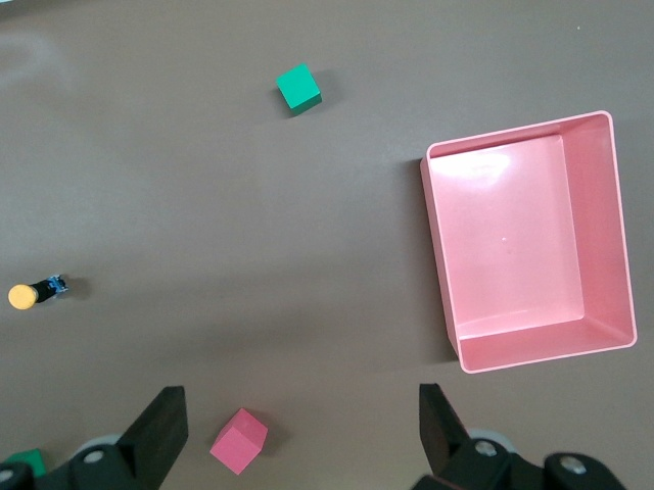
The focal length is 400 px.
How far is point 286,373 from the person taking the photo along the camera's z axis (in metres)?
0.664

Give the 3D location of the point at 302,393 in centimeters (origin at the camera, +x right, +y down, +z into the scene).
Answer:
(-4.5, 24.9, 66.7)

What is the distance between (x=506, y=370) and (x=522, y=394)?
5.1 centimetres

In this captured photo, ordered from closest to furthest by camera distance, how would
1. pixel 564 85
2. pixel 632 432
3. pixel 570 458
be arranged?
pixel 570 458 < pixel 564 85 < pixel 632 432

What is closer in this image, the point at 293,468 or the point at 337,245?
the point at 337,245

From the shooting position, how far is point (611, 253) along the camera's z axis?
0.561 meters

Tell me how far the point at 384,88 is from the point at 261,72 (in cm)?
19.3

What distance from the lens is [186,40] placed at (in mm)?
610

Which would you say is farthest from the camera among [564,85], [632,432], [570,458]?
[632,432]

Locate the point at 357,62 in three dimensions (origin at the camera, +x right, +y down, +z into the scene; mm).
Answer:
(42, -282, 604)

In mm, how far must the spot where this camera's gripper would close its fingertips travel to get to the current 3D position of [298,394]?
540

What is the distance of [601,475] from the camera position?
91mm

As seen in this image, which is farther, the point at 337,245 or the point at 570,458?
the point at 337,245

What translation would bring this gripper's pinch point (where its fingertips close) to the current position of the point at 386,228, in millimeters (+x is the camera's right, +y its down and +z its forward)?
(102, -89, 466)

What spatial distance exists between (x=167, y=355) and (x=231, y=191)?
30.1 cm

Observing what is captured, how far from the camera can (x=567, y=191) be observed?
2.010 ft

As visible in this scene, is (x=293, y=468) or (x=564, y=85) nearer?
(x=564, y=85)

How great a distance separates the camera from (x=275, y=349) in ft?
2.164

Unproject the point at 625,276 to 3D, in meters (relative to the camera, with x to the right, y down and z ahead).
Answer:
(0.414, 0.041, 0.546)

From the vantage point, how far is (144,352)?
0.669m

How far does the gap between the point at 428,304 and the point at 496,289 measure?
0.110 m

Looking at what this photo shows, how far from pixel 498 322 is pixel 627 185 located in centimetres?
29.0

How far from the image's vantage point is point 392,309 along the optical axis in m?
0.645

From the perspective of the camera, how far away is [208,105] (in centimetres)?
62.0

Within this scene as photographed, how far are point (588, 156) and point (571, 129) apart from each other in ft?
0.153

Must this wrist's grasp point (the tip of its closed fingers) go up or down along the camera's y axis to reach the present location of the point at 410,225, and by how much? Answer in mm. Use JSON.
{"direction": "up", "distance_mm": 94}

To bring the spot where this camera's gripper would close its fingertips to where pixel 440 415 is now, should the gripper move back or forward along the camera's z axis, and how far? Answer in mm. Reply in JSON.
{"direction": "back", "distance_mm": 42}
